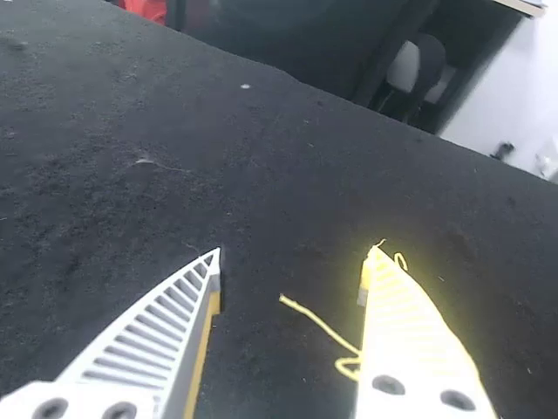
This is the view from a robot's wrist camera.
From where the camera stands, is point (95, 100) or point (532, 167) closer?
Going with point (95, 100).
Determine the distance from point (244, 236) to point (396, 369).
It comes to 0.185 m.
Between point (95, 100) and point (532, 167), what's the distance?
The distance is about 1.991 m.
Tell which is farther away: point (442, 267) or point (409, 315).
Point (442, 267) is the farther one.
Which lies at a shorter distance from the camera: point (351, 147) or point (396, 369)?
Point (396, 369) is in front.
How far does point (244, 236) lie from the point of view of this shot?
0.261 m.
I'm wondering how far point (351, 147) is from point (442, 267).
It's about 0.133 m.
